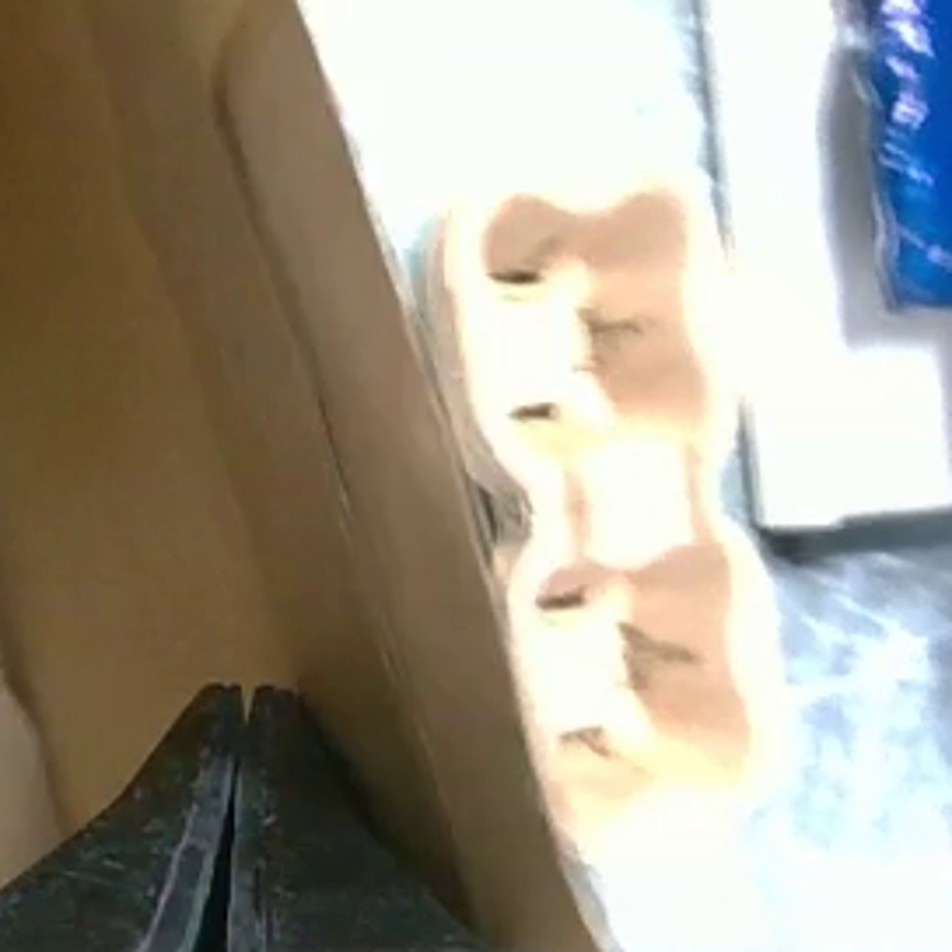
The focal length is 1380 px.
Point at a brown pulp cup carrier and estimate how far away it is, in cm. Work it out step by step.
Pixel: (575, 330)
Opposite edges: (562, 200), (653, 834)
Apparent span = sqrt((653 - 562)^2 + (834 - 200)^2) = 640 px
Actual span: about 19.6 cm
Depth = focal length * actual span / apparent span = 1380 * 19.6 / 640 = 42.3 cm
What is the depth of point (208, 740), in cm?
12.5
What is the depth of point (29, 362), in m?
0.235
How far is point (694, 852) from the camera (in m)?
0.507
